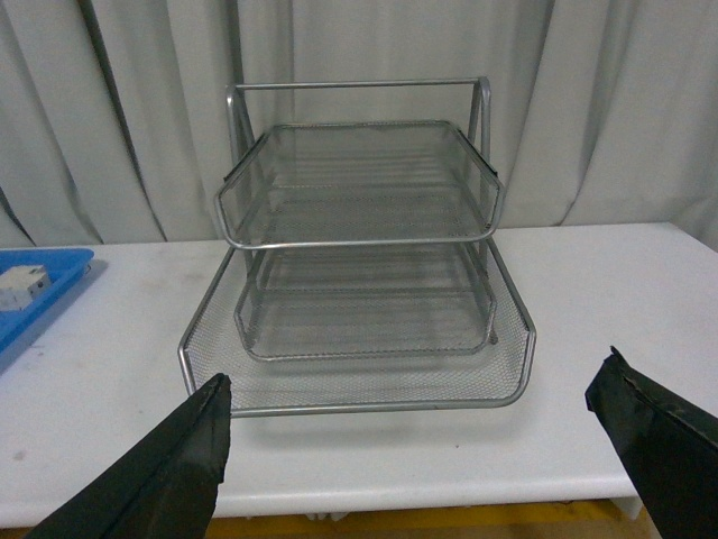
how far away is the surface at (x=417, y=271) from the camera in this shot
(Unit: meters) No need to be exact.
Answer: About 0.65 m.
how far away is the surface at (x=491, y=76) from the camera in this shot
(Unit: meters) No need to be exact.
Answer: About 0.62 m.
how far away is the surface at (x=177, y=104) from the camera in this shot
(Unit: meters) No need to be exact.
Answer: About 0.62 m.
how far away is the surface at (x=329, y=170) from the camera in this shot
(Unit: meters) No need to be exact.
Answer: About 0.69 m.
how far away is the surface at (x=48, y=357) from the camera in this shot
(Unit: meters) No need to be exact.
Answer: About 0.51 m.
